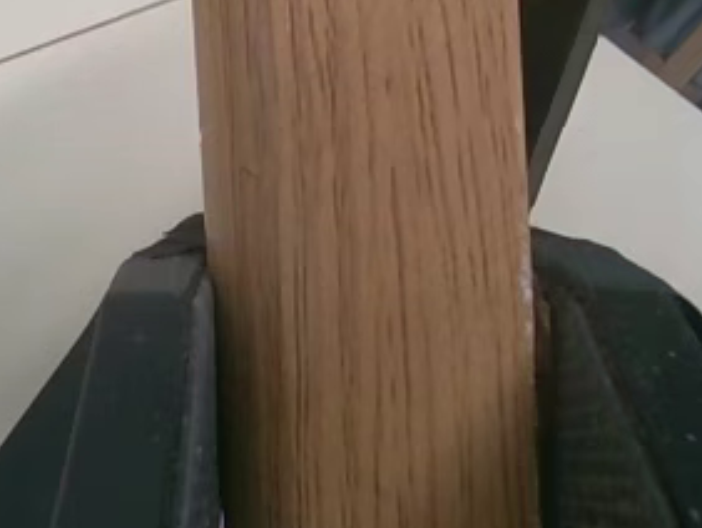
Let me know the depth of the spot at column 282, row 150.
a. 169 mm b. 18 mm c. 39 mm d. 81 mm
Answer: d
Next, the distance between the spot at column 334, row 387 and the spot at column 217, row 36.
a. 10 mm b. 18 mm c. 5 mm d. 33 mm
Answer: d
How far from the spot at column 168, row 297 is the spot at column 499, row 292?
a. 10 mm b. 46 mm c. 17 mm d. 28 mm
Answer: d
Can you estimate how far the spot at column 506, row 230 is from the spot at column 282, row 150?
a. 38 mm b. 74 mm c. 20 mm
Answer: c
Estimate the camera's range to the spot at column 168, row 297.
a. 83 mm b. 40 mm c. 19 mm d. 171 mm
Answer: a
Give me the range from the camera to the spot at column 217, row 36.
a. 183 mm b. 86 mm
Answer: b
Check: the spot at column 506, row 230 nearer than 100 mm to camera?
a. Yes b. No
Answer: a
